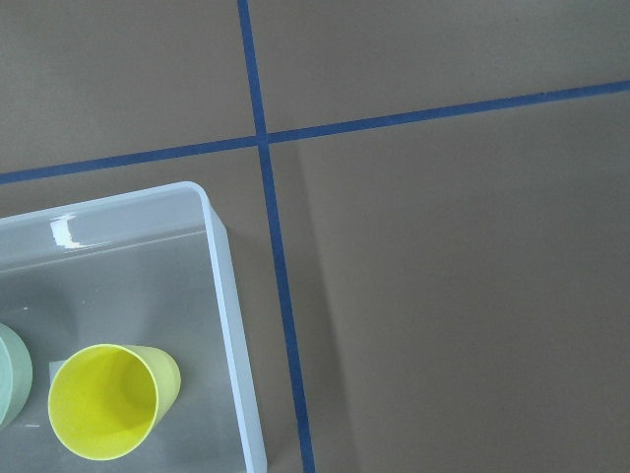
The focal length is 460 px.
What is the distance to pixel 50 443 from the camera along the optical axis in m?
0.389

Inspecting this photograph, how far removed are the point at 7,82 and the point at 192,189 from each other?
0.267 metres

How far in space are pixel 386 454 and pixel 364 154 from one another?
262 millimetres

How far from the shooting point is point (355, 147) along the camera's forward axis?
0.422 meters

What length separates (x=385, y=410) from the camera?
0.389 metres

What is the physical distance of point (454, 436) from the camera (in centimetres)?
38.5

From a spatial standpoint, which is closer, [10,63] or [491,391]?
[491,391]

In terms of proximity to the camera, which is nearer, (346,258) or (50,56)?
(346,258)

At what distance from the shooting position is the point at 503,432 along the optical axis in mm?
385

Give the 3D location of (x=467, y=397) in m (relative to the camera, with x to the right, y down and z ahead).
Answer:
(0.129, 0.135, 0.390)

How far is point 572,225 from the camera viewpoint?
408 millimetres

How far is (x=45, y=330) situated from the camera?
15.85 inches

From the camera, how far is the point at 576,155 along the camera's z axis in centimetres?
41.7

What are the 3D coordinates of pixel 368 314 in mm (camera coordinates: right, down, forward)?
(46, 66, 401)

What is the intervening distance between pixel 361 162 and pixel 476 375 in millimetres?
212

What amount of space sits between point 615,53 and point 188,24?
1.338 feet

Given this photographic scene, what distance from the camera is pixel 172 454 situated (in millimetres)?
386

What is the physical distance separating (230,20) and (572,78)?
328 millimetres

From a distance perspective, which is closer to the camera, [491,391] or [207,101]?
[491,391]

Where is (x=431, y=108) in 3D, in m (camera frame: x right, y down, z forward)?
(0.108, -0.121, 0.426)

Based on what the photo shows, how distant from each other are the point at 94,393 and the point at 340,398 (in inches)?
7.75
